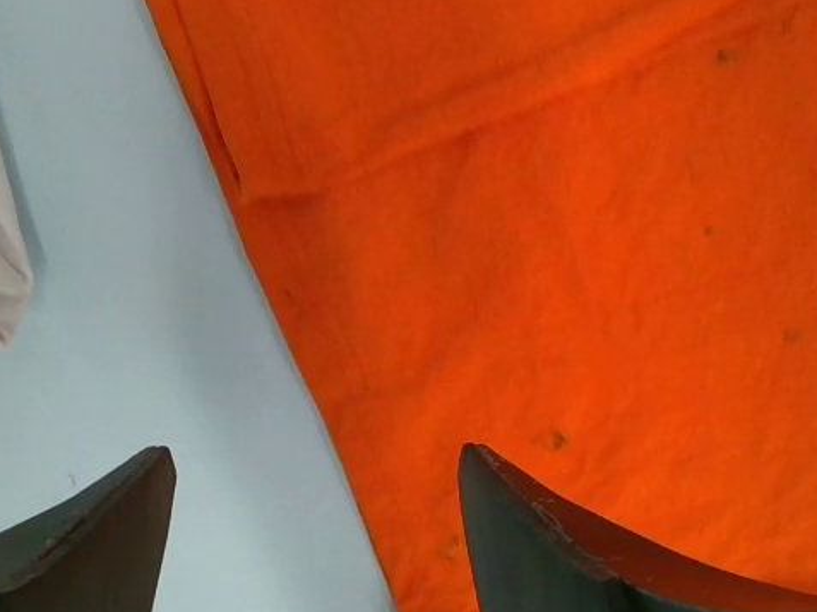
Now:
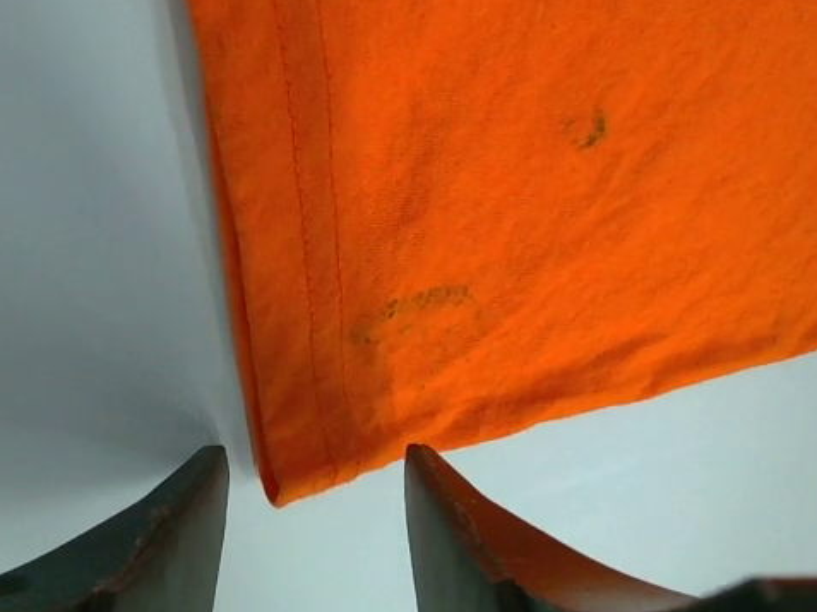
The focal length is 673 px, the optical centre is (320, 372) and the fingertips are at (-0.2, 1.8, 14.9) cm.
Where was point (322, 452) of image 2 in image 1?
out of view
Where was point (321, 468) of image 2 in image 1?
out of view
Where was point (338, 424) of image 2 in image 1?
[440, 608]
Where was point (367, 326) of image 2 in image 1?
[445, 549]
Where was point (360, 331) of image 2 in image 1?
[442, 552]
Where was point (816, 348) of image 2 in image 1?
out of view
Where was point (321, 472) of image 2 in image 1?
out of view
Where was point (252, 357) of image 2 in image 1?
[382, 562]
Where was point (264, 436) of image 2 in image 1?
[398, 608]
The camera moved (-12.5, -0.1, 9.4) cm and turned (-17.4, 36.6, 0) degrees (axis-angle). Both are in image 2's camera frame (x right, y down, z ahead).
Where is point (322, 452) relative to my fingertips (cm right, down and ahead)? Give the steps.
Same point in image 1: out of view, so can't triangulate
Depth ≈ 15.6 cm
Right of the camera = (x - centre x) × depth / focal length = (322 - 320) × 15.6 / 673 = 0.0 cm
Down from the camera = (y - centre y) × depth / focal length = (452 - 372) × 15.6 / 673 = 1.9 cm
Offset = (right, down, depth) - fingertips = (0.0, 1.9, 15.6) - (-0.2, 1.8, 14.9) = (0.2, 0.1, 0.7) cm
Between the fingers? yes
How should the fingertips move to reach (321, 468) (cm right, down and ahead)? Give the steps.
Same point in image 1: out of view, so can't triangulate
Depth ≈ 15.7 cm
Right of the camera = (x - centre x) × depth / focal length = (321 - 320) × 15.7 / 673 = 0.0 cm
Down from the camera = (y - centre y) × depth / focal length = (468 - 372) × 15.7 / 673 = 2.2 cm
Offset = (right, down, depth) - fingertips = (0.0, 2.2, 15.7) - (-0.2, 1.8, 14.9) = (0.2, 0.4, 0.8) cm
Between the fingers? yes
